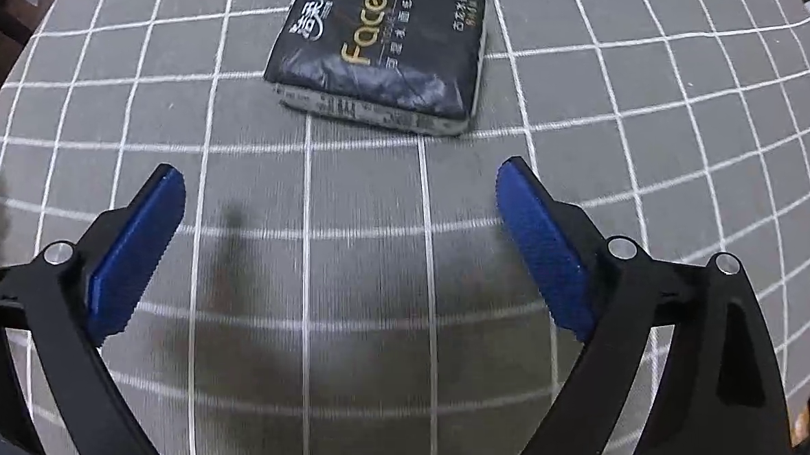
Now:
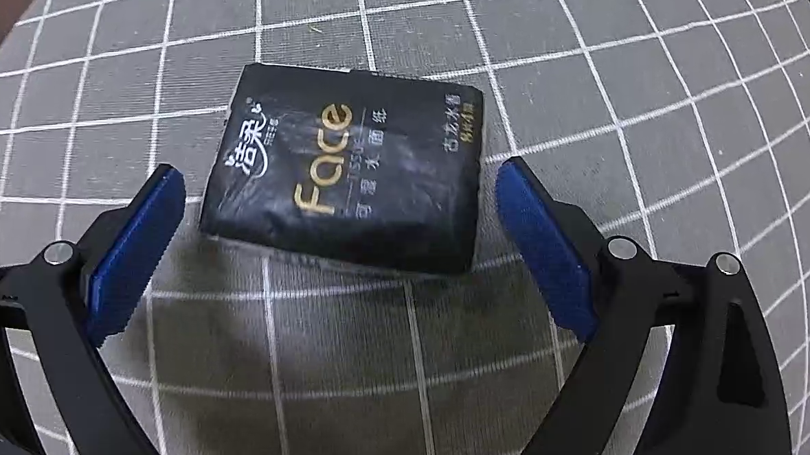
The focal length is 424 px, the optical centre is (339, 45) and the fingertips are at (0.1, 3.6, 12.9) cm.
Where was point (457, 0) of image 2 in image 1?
out of view
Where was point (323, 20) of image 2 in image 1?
out of view
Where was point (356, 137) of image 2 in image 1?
[389, 15]
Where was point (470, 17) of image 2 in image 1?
out of view
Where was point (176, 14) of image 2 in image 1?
out of view
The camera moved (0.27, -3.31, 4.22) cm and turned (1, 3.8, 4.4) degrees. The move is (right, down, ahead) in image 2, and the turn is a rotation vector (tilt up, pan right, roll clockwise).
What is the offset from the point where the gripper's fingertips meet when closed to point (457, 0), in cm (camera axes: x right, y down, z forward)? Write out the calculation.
Match in image 1: out of view, so can't triangulate
Depth by eye ≈ 16.0 cm
Right of the camera ≈ 4.6 cm
Down from the camera ≈ -1.8 cm
Offset = (right, down, depth) - fingertips = (4.6, -1.8, 16.0) - (0.1, 3.6, 12.9) = (4.5, -5.4, 3.1) cm
Between the fingers? no
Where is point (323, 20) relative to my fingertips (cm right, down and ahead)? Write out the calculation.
Match in image 1: out of view, so can't triangulate
Depth by eye ≈ 16.2 cm
Right of the camera = (x - centre x) * depth / focal length = (323 - 339) * 16.2 / 424 = -0.6 cm
Down from the camera = (y - centre y) * depth / focal length = (20 - 45) * 16.2 / 424 = -1.0 cm
Offset = (right, down, depth) - fingertips = (-0.6, -1.0, 16.2) - (0.1, 3.6, 12.9) = (-0.7, -4.6, 3.3) cm
Between the fingers? no
